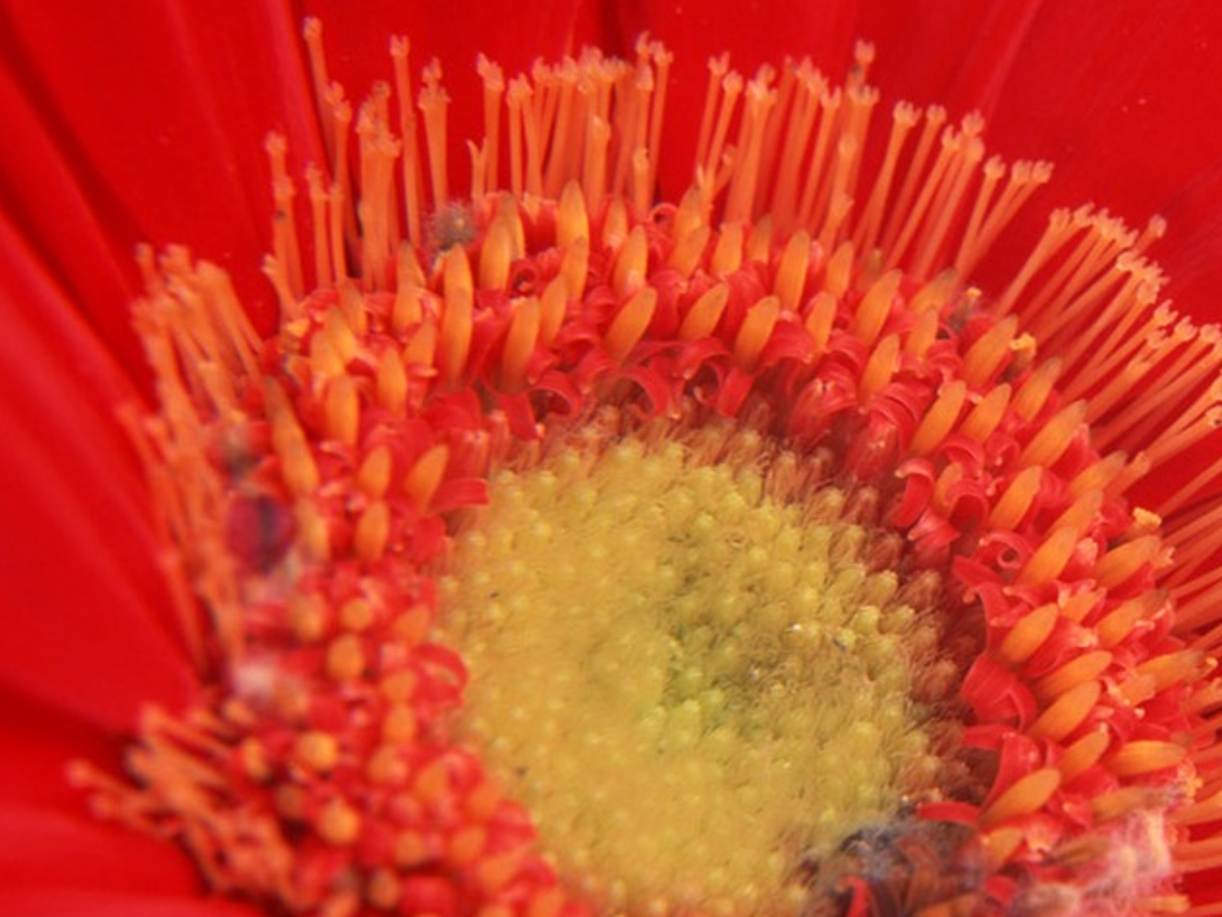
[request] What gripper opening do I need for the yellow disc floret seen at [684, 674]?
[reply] 13 millimeters
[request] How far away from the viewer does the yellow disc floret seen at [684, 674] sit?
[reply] 98 millimeters
